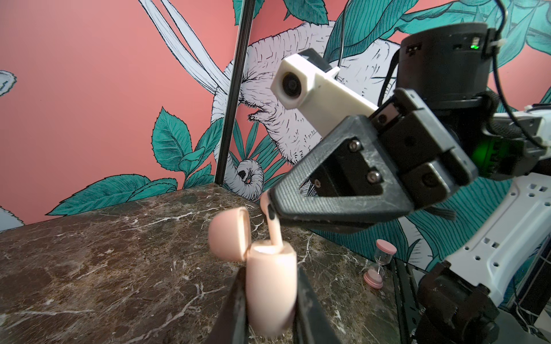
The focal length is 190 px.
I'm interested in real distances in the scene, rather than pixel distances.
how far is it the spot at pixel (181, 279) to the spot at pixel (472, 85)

46.9 centimetres

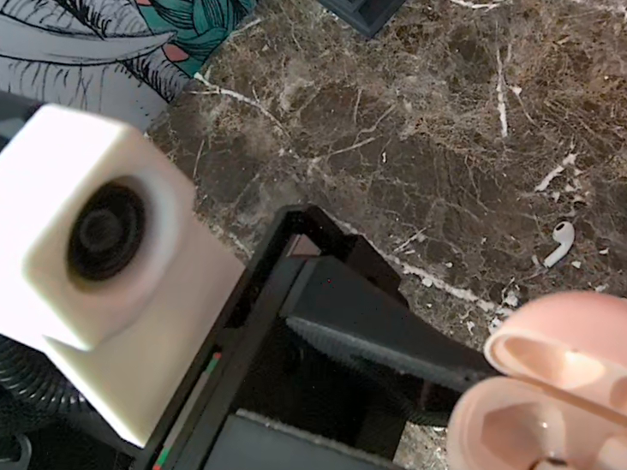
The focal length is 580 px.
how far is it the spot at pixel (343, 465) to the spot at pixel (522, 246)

30.5 centimetres

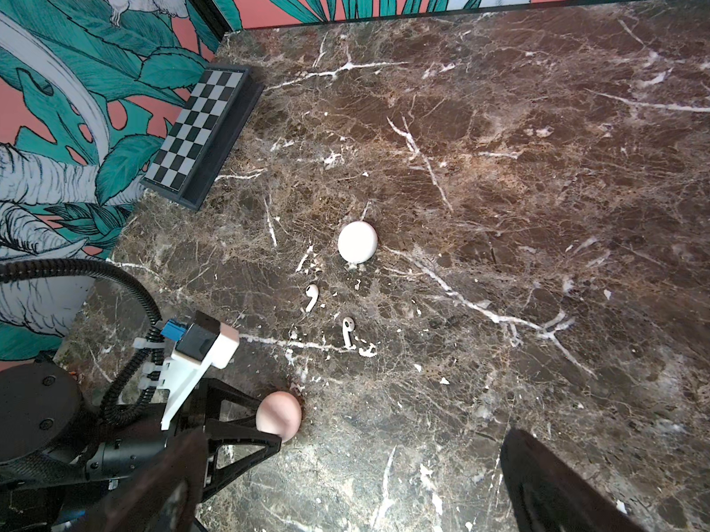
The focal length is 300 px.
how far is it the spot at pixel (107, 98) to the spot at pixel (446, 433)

74.9 centimetres

